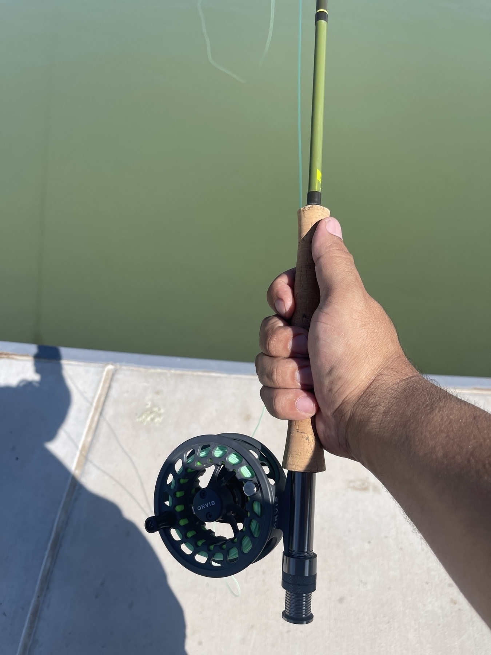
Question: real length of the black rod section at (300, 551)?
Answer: approximately 9.2 cm

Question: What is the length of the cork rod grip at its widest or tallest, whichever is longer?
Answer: approximately 18.6 cm

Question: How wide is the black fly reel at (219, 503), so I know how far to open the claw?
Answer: approximately 9.2 cm

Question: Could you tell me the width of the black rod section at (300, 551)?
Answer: approximately 1.8 cm

